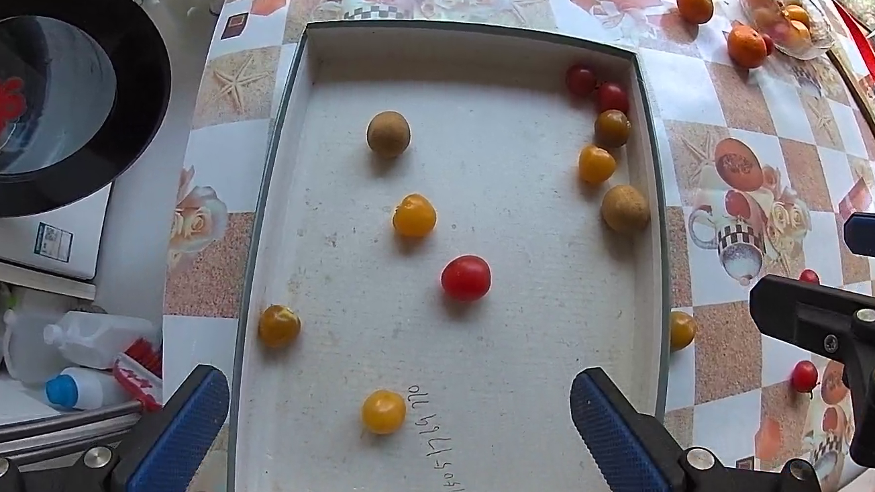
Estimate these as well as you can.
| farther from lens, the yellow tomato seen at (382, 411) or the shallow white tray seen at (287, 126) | the shallow white tray |
